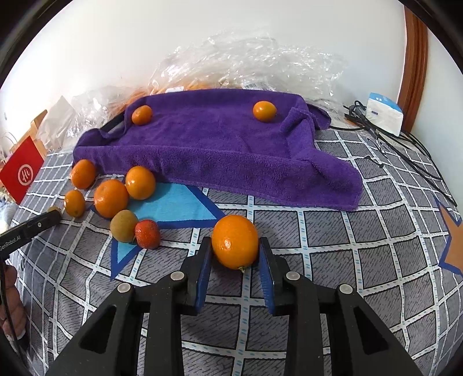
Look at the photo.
Query: If you were moving the grey checked cloth @ [322, 243] instead, would you move it left or right, as the camera sees it, to put it dead centre?
Result: Left.
Query: Would shoving the grey checked cloth @ [322, 243] rightward bring it closer to the middle of the picture?
Result: No.
